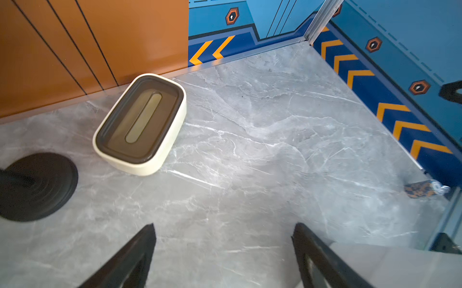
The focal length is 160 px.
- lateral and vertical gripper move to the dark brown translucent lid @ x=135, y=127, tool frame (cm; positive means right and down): -17.3, 3.0
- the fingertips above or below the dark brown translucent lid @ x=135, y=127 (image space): below
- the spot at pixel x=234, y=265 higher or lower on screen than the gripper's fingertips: lower
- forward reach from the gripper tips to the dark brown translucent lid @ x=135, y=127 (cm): 22.6
